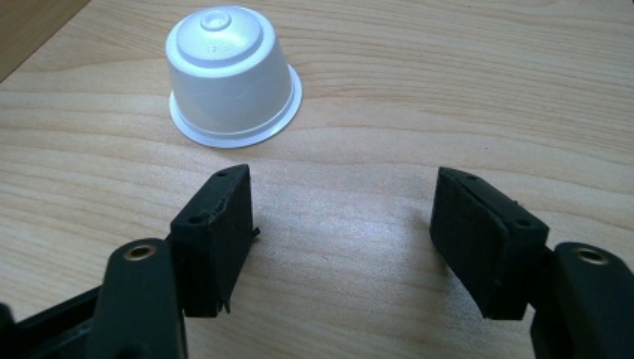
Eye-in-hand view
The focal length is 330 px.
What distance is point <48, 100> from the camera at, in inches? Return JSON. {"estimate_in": 5.2}
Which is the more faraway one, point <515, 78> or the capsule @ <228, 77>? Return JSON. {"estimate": "point <515, 78>"}
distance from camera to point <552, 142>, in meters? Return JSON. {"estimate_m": 0.125}
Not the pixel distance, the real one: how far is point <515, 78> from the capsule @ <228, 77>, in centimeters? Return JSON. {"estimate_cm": 12.2}
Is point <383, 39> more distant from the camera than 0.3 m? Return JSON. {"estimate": false}
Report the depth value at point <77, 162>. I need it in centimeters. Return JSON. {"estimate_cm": 11.9}
